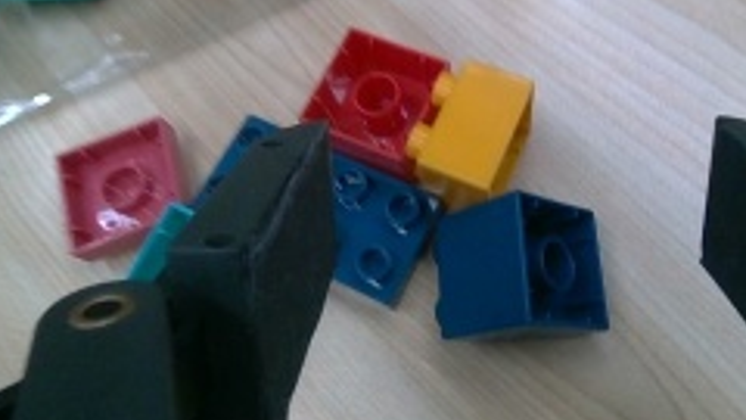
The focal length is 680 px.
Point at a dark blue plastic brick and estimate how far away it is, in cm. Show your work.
Pixel: (523, 262)
Edges: (440, 267), (598, 260)
Apparent size = √((598 − 440)² + (267 − 260)²) = 158 px
Physical size ≈ 4.0 cm
Depth = focal length × physical size / apparent size = 680 × 4.0 / 158 = 17.2 cm
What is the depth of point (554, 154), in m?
0.197
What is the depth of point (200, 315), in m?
0.069
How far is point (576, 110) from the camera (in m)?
0.202
